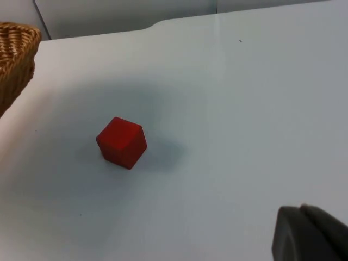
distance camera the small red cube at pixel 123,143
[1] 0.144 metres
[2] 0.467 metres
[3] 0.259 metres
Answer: [2] 0.467 metres
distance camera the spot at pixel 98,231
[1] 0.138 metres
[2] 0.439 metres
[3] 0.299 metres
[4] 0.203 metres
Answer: [2] 0.439 metres
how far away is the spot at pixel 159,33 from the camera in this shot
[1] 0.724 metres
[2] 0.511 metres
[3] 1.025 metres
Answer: [1] 0.724 metres
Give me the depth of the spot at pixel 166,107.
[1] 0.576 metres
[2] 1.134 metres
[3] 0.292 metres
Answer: [1] 0.576 metres
